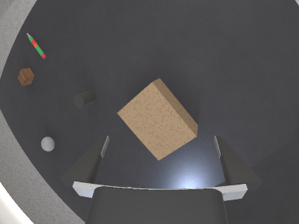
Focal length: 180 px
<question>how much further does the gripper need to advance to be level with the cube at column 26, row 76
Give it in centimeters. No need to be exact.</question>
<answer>Approx. 18 cm</answer>
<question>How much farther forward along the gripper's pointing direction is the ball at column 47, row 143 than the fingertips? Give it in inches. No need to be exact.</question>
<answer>Approx. 5 in</answer>
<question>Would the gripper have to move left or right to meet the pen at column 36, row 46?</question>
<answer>Left</answer>
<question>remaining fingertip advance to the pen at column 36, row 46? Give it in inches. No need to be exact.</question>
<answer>Approx. 8 in</answer>
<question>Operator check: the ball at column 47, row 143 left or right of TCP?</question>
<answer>Left</answer>
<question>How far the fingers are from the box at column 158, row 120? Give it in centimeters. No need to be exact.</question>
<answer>Approx. 10 cm</answer>
